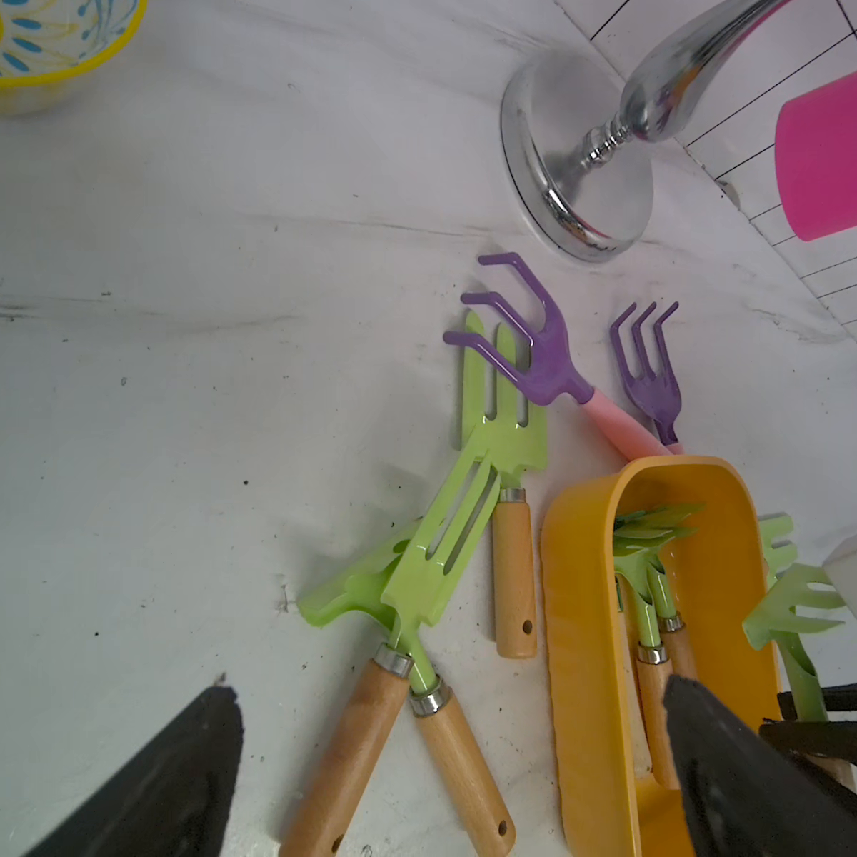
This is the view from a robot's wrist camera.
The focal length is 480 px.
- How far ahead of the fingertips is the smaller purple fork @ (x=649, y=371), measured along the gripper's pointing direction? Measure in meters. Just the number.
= 0.307
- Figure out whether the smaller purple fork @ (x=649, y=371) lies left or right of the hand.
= right
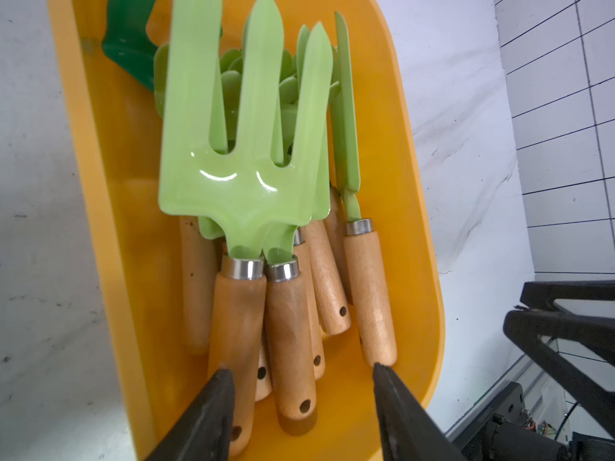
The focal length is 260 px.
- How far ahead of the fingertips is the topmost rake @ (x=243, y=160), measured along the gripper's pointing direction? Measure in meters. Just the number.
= 0.047
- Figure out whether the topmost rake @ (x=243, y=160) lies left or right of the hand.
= left
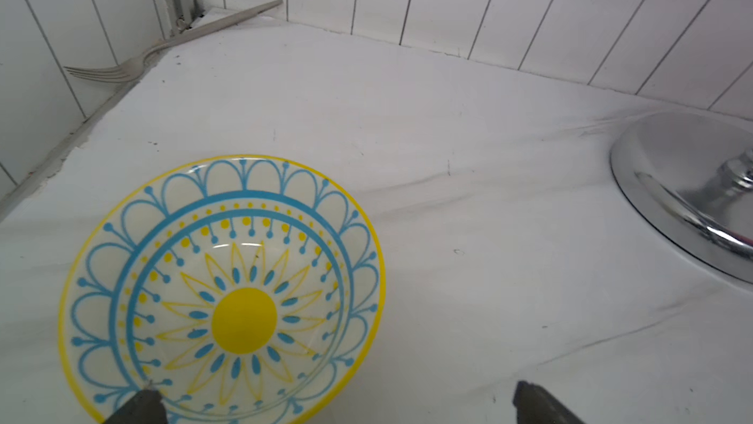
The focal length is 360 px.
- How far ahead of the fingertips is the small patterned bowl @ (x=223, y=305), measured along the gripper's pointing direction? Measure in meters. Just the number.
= 0.076
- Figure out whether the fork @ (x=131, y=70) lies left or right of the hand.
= left
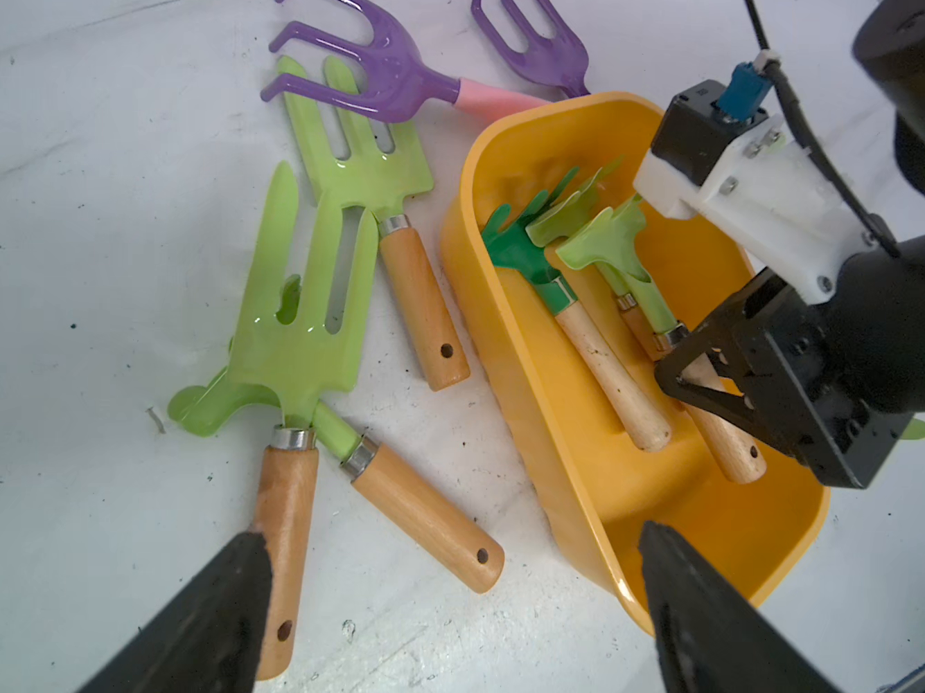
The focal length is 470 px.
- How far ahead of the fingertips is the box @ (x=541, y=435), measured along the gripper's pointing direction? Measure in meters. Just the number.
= 0.097
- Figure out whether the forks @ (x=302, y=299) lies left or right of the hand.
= left
